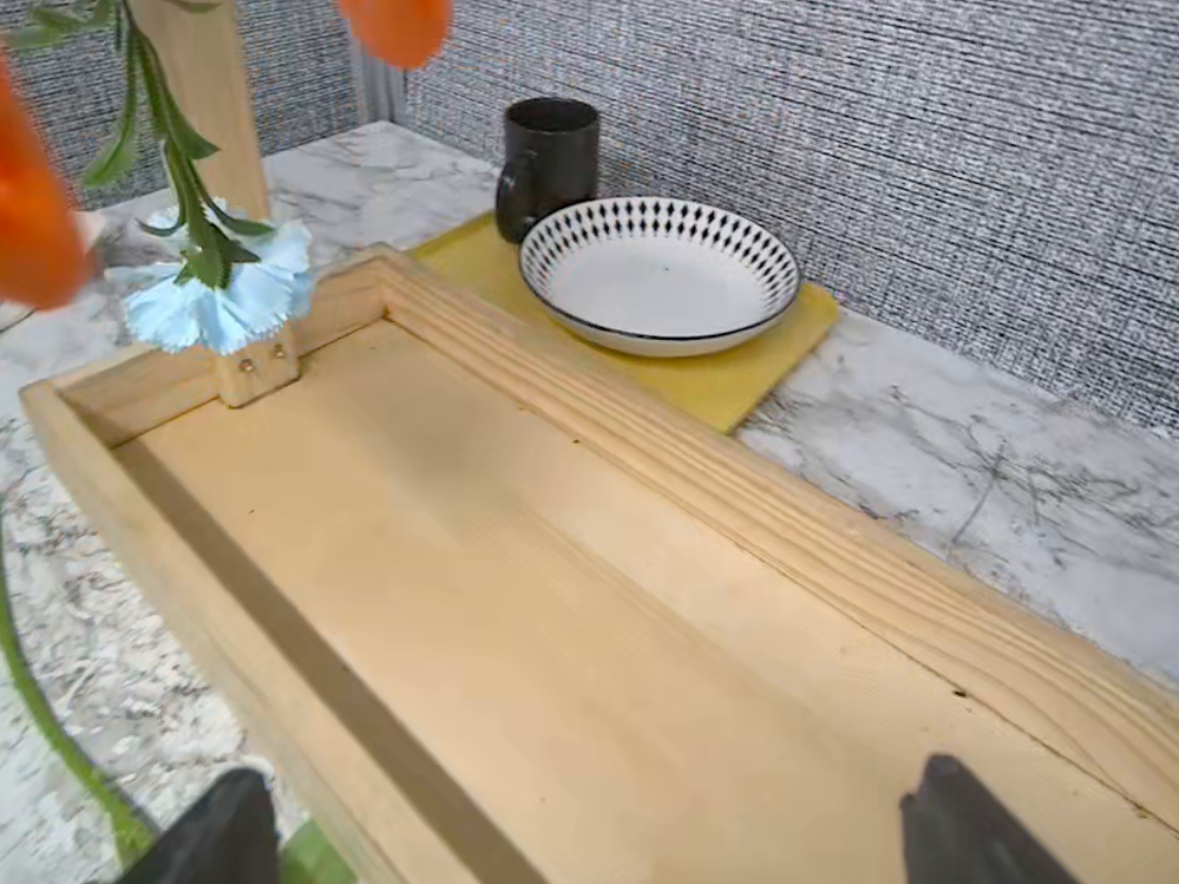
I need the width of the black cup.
0.079 meters
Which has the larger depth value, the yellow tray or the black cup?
The black cup
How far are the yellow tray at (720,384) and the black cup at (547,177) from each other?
0.221 meters
